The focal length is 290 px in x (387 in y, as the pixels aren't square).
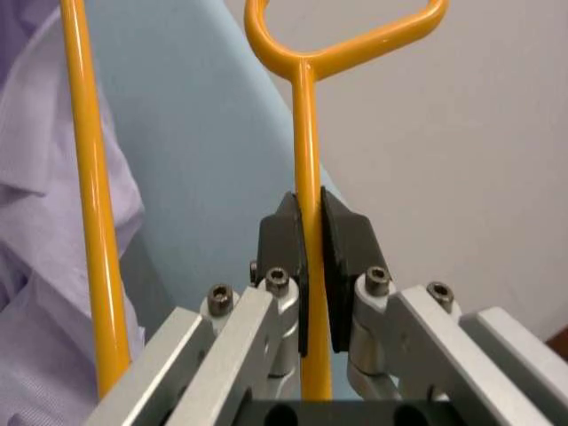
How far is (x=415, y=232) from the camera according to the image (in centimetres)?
58.2

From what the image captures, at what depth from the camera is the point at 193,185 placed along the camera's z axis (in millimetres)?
601

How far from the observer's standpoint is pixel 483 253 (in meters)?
0.55

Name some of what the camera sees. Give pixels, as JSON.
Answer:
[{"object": "orange hanger", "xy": [305, 114]}]

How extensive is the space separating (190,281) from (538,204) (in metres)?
0.68

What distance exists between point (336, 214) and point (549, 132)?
0.62 m

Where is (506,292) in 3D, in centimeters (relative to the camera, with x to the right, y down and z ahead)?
(42.4, 10.9, 53.7)

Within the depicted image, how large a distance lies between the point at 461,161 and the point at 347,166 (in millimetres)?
218

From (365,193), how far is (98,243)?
1.825 ft

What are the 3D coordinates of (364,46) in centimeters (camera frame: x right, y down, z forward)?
(4.3, -6.5, 14.7)

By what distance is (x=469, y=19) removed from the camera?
54.0cm

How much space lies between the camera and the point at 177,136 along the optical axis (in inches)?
23.86

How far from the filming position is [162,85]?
0.61 metres

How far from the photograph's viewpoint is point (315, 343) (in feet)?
0.39

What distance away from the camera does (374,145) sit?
0.60m
